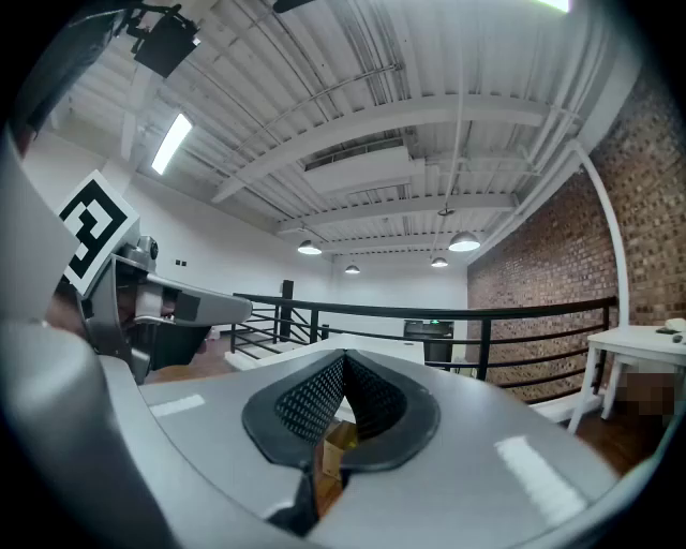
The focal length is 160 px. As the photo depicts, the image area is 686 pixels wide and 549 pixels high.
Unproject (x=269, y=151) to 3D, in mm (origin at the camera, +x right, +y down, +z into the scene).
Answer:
(-1093, -1723, 1925)

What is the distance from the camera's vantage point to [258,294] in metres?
3.98

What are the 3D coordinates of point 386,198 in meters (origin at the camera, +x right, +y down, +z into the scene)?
(0.859, -1.457, 3.110)

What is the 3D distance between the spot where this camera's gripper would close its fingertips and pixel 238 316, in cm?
9.6

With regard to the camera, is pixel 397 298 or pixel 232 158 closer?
pixel 232 158

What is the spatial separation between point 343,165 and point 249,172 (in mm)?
1485

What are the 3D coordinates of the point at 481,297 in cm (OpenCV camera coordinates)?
(405.6, 82.2, 390.4)

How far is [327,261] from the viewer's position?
21.879 ft

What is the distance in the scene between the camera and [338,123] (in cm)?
143.5

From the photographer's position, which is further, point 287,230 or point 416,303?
point 416,303

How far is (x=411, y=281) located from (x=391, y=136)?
15.852 ft

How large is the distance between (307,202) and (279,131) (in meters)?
1.80

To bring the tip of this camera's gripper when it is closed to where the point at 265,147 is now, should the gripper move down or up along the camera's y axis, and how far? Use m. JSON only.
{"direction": "up", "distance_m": 1.856}

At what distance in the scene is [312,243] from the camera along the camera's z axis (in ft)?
11.13

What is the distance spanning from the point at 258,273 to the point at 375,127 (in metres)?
4.05

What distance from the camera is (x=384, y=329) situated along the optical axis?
582.1 cm

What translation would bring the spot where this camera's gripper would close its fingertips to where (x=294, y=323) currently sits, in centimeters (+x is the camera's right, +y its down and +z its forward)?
(-51.2, 49.9, 147.4)

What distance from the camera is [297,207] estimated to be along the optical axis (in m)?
3.69

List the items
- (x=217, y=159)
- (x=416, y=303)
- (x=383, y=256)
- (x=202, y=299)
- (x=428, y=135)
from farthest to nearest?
(x=383, y=256) > (x=416, y=303) > (x=217, y=159) > (x=428, y=135) > (x=202, y=299)

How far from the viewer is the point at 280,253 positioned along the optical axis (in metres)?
4.65

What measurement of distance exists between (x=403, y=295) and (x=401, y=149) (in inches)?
194.24

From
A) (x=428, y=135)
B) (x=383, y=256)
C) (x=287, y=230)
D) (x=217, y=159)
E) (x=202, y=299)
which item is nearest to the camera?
(x=202, y=299)

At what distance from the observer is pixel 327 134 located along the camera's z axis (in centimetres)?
147.4

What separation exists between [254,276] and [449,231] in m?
5.59

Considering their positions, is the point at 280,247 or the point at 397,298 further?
the point at 397,298

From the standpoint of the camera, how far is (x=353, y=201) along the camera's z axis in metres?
3.33

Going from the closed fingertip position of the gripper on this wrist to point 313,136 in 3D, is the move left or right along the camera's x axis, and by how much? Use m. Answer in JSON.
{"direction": "left", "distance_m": 0.357}
